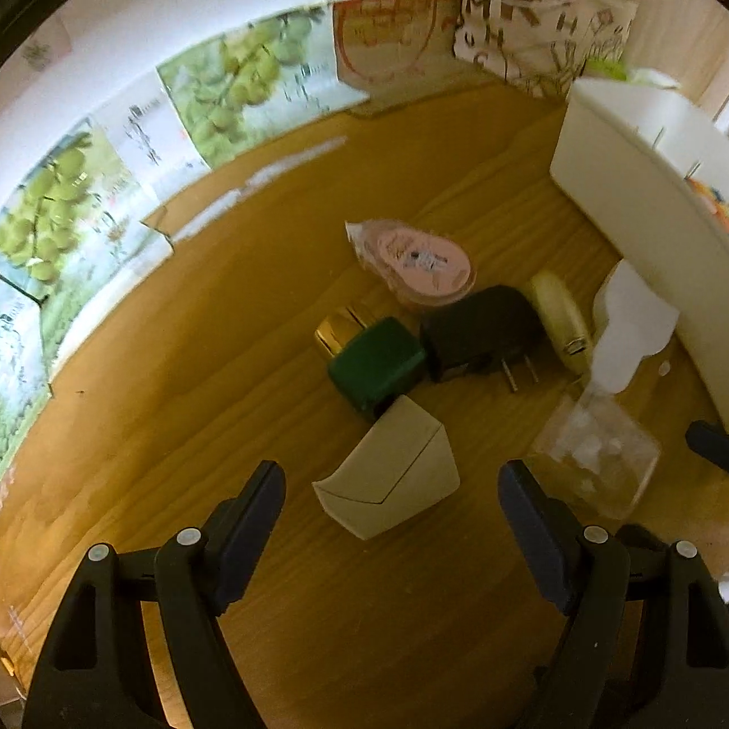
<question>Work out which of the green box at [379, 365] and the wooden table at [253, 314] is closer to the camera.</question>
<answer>Looks like the green box.</answer>
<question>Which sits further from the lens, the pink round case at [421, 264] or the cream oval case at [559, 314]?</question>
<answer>It's the pink round case.</answer>
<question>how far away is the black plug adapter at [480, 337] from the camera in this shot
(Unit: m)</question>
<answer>It's about 0.150 metres away.</answer>
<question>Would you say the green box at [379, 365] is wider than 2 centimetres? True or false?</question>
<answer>true</answer>
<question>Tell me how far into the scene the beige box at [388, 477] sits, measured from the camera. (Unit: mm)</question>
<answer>Estimated at 135 millimetres.</answer>
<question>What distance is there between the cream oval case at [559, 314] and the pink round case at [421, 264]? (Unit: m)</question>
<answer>Just about 0.074 metres.</answer>
